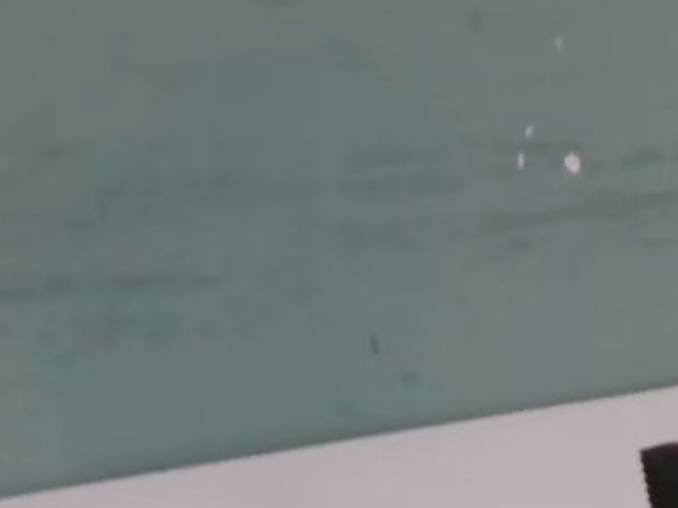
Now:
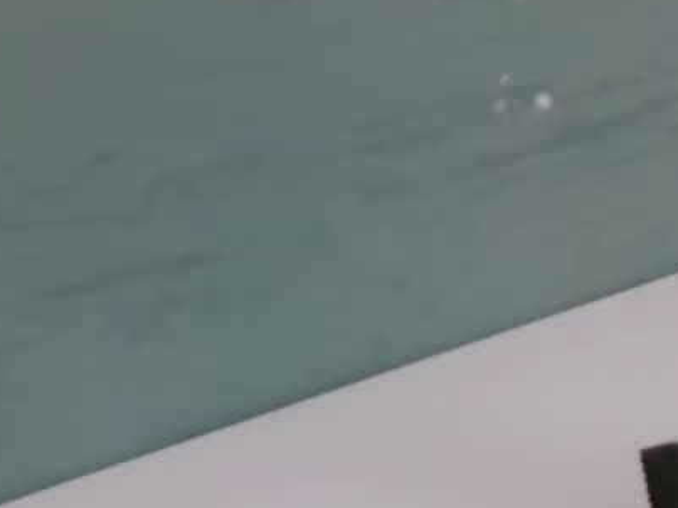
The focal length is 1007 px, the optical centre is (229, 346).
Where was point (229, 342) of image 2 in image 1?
[172, 383]
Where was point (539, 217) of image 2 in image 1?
[548, 295]
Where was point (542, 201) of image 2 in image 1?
[555, 277]
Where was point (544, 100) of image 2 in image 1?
[572, 162]
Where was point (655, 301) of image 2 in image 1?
[667, 412]
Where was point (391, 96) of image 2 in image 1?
[392, 135]
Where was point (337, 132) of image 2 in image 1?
[325, 167]
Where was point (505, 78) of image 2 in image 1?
[529, 132]
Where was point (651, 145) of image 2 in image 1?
out of view
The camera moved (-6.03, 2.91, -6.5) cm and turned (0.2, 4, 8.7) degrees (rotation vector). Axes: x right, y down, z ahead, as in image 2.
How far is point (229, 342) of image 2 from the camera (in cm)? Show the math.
Match in image 1: (172, 383)
Lens distortion: small
Without the rotation = (172, 383) rotated by (-0.2, -4, -8.7) degrees = (108, 400)
Disparity in x = 108 − 229 = -121 px
Pixels from centre = 108 − 229 = -121 px
Depth = (focal length × move right − pixels from centre × move ahead) ÷ disparity = (1007 × (-6.03) − (-121) × (-6.5)) ÷ (-121) = (-6072.21 − 786.5) ÷ (-121) = -6858.71 ÷ (-121) = 56.7 cm
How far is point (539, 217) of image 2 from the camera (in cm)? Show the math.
Match in image 1: (548, 295)
Lens distortion: small
Without the rotation = (548, 295) rotated by (-0.2, -4, -8.7) degrees = (462, 258)
Disparity in x = 462 − 539 = -77 px
Pixels from centre = 462 − 229 = 233 px
Depth = (focal length × move right − pixels from centre × move ahead) ÷ disparity = (1007 × (-6.03) − 233 × (-6.5)) ÷ (-77) = (-6072.21 − (-1514.5)) ÷ (-77) = -4557.71 ÷ (-77) = 59.2 cm
